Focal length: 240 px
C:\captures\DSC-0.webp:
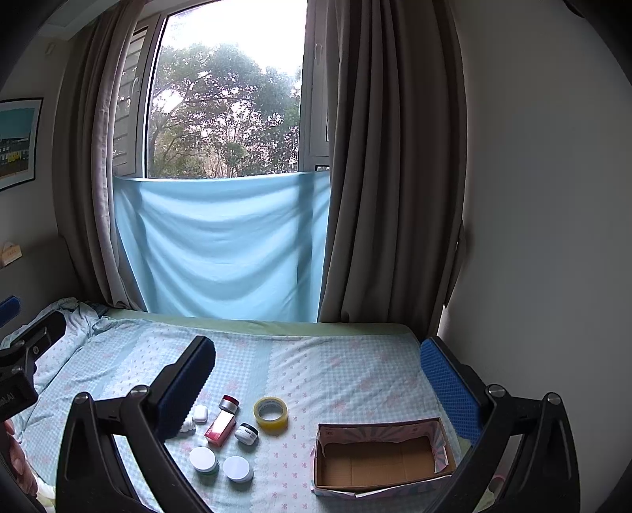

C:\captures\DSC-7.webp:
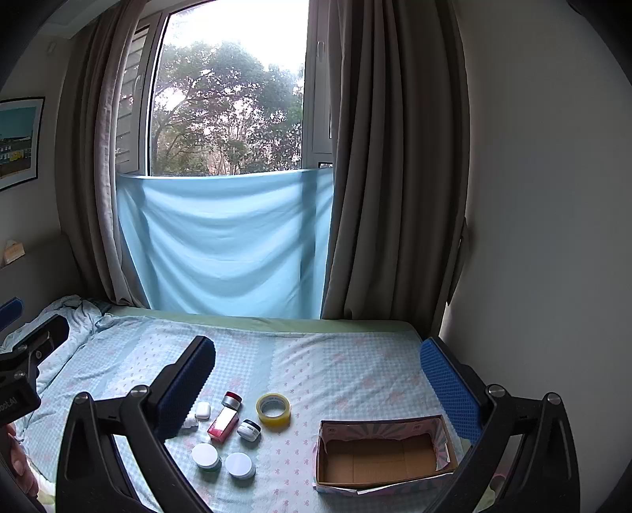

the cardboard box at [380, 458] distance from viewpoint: 18.3 inches
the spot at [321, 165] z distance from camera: 40.6 inches
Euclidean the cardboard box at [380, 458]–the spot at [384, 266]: 28.4 inches
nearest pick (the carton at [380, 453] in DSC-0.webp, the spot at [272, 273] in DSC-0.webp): the carton at [380, 453] in DSC-0.webp
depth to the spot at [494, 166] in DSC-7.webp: 24.1 inches
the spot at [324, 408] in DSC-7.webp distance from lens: 24.7 inches
